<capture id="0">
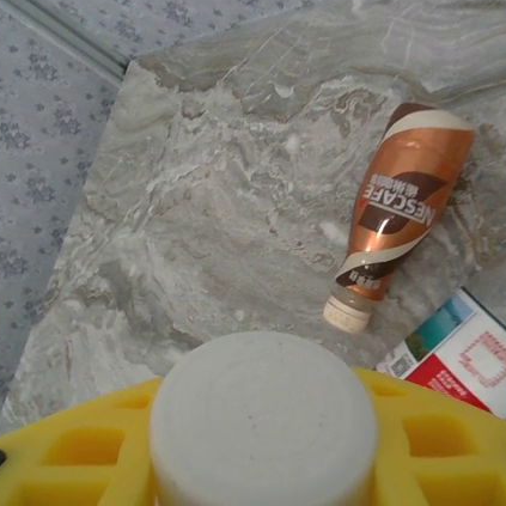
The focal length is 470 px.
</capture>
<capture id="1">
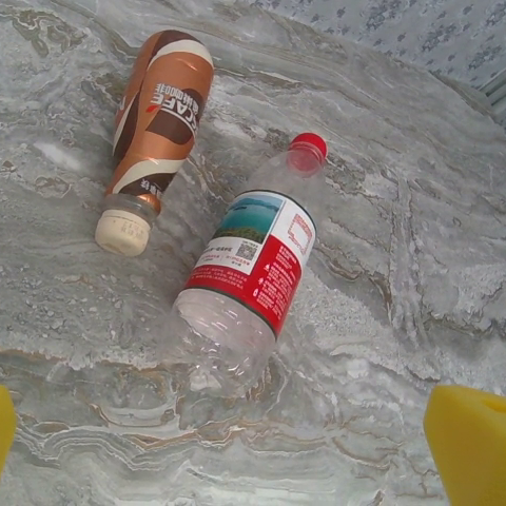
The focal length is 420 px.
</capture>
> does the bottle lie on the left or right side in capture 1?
left
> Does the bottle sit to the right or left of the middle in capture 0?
right
